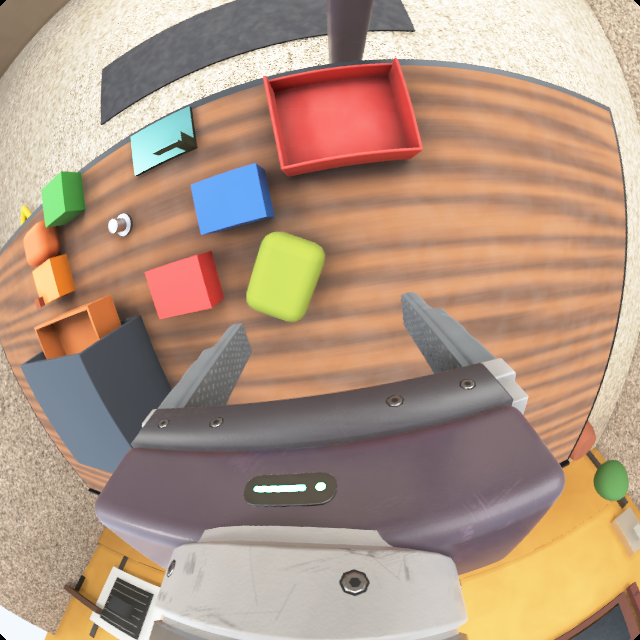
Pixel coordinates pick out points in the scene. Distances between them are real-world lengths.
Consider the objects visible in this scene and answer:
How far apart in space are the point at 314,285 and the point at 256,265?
71 millimetres

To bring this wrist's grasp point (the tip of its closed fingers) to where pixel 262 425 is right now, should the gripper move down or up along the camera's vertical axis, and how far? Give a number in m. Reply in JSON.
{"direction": "down", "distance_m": 0.025}

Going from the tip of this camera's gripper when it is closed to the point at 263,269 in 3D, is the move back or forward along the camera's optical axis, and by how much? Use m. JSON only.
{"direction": "forward", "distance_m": 0.112}

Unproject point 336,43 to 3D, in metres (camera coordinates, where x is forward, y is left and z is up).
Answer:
(0.403, -0.040, 0.663)

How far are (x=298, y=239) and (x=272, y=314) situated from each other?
94mm

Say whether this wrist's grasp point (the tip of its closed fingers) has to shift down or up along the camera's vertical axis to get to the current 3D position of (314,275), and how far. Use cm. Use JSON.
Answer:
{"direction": "up", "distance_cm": 5.3}

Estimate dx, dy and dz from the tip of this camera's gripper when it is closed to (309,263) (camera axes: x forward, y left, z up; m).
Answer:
(0.107, 0.014, 0.065)

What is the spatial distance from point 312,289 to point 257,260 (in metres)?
0.072

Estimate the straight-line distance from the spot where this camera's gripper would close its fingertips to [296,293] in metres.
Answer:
0.127

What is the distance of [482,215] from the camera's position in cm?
30.9

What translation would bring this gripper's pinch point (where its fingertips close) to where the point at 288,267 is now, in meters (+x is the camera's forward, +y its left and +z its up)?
(0.109, 0.037, 0.061)

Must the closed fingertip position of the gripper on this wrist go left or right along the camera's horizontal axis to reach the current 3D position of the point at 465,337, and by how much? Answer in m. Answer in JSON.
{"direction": "right", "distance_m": 0.061}

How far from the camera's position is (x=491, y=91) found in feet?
0.774

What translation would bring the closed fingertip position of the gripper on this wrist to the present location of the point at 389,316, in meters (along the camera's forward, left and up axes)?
(0.182, -0.095, 0.008)

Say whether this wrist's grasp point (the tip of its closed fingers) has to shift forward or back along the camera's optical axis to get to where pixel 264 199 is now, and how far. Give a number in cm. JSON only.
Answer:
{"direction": "forward", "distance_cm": 9.8}

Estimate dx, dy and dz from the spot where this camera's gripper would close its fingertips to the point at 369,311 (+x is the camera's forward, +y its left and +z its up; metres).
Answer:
(0.181, -0.066, 0.015)

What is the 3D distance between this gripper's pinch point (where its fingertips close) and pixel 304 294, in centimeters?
12.8

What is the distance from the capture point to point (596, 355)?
0.376 metres

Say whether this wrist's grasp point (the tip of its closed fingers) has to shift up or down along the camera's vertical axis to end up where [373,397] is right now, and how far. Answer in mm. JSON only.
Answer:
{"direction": "down", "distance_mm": 18}

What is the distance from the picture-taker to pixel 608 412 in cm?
144.7
